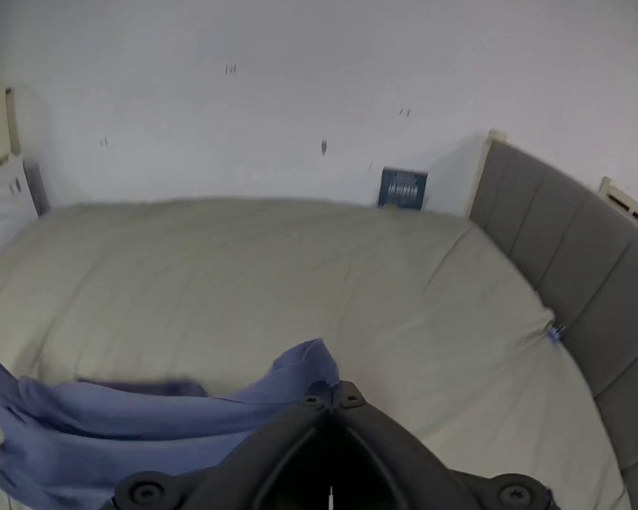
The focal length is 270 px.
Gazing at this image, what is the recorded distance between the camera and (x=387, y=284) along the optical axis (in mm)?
570

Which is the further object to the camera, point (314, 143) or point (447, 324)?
point (314, 143)

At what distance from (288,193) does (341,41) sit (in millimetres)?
595

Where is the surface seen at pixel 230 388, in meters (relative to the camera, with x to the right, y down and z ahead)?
(-0.138, 0.201, 0.364)

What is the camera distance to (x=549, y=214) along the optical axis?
489 millimetres

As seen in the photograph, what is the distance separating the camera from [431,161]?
92.7cm

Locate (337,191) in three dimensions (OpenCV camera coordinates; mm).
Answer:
(69, -245, 1019)

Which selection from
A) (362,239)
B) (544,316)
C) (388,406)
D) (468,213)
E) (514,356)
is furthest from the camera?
(468,213)

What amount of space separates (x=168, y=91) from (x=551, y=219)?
1288 millimetres

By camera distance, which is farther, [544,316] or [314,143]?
[314,143]

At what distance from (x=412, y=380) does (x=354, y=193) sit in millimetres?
779

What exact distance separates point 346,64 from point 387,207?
54.1 cm

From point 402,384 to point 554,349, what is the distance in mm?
332

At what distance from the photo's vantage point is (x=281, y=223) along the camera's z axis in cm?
79.2

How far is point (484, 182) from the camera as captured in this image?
810mm

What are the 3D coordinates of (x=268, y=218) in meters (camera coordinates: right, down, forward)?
(-0.155, -0.113, 0.819)

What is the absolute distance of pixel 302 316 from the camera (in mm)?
492

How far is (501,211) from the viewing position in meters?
0.700

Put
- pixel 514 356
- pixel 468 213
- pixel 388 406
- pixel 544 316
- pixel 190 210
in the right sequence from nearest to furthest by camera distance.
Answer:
pixel 388 406, pixel 514 356, pixel 544 316, pixel 190 210, pixel 468 213

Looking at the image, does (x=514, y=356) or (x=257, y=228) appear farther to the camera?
(x=257, y=228)

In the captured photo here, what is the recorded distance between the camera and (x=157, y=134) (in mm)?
896

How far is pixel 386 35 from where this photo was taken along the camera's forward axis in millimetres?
688

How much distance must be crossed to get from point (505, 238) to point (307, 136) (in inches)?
29.06
